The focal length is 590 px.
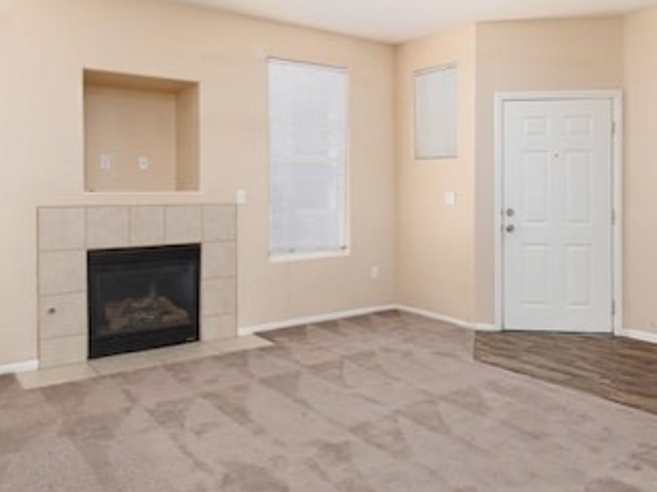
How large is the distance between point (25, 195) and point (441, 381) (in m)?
3.18

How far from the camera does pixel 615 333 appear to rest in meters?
5.19

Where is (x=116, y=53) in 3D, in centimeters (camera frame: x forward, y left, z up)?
(450, 164, 151)

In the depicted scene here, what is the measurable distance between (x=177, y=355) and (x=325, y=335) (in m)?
1.27

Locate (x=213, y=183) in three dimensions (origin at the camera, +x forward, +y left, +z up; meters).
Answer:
(5.09, 0.98, 0.56)

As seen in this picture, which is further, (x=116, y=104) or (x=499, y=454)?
(x=116, y=104)

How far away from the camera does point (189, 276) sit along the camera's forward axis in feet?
16.7

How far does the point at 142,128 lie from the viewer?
5215 mm

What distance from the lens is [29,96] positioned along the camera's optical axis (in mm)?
4196

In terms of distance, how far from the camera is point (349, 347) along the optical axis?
4874 mm

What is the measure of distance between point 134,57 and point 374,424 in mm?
3293

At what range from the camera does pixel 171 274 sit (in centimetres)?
502

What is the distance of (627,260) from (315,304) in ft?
9.40

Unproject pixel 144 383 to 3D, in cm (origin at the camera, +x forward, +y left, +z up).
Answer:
(407, 121, -90)

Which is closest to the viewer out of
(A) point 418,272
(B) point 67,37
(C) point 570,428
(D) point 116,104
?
(C) point 570,428

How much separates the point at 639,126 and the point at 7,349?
5.28 meters

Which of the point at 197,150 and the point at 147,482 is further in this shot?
the point at 197,150

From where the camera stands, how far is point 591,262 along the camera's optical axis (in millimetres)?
5211

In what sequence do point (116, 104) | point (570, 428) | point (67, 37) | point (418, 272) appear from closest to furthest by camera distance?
point (570, 428) < point (67, 37) < point (116, 104) < point (418, 272)

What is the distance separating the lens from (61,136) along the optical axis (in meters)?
4.34

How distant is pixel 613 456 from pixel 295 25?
4.30 m

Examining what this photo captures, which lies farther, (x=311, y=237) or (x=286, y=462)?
(x=311, y=237)

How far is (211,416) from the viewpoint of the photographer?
3.49m
